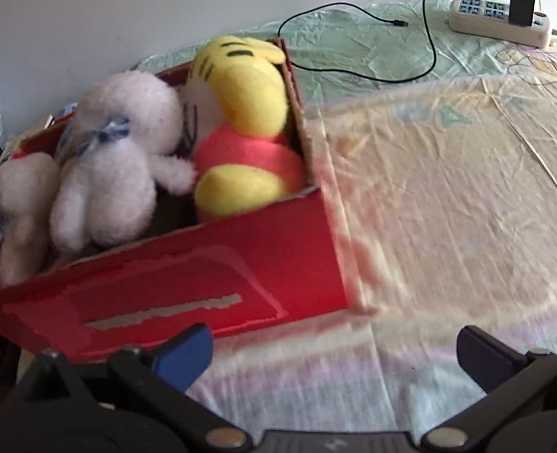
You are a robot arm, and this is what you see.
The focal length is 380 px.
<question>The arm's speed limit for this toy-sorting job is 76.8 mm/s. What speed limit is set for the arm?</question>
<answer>76.8 mm/s</answer>
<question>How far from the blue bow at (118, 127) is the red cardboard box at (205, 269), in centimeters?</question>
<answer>About 9.7 centimetres, straight-line.</answer>
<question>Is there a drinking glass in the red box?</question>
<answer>No</answer>
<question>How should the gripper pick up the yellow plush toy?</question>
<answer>Squeeze its soft body gently</answer>
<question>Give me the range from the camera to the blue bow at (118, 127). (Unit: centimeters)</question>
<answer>Somewhere near 20.0 centimetres.</answer>
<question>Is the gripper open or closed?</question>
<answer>Open</answer>
